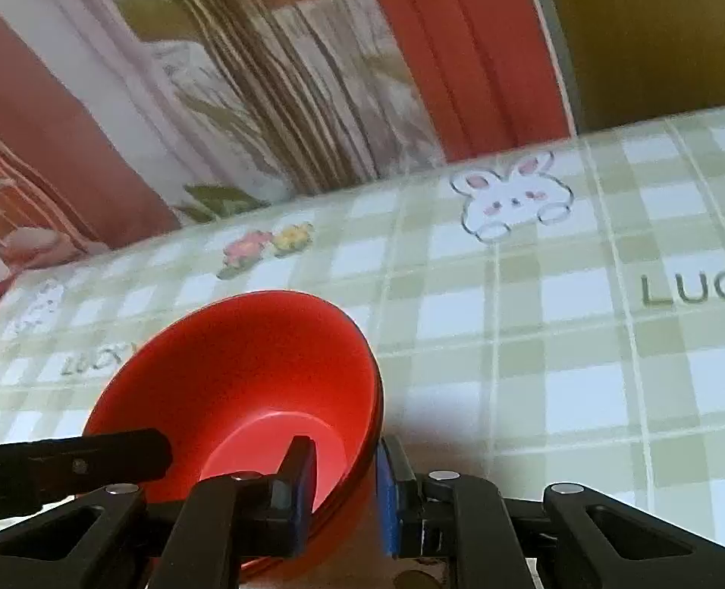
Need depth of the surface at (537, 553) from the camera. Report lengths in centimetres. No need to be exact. 8 centimetres
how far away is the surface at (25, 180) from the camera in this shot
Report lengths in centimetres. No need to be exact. 52 centimetres
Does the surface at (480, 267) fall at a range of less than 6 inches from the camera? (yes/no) No
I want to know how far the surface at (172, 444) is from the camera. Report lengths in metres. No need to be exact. 0.20 metres
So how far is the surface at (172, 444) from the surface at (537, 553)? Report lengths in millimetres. 157 millimetres
